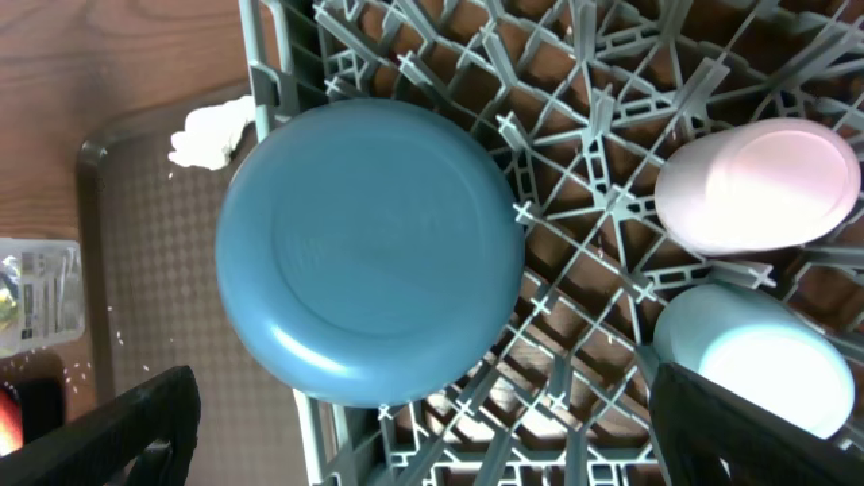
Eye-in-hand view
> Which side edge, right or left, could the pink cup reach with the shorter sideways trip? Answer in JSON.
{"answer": "right"}
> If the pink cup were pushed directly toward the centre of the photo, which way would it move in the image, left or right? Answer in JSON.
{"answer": "left"}
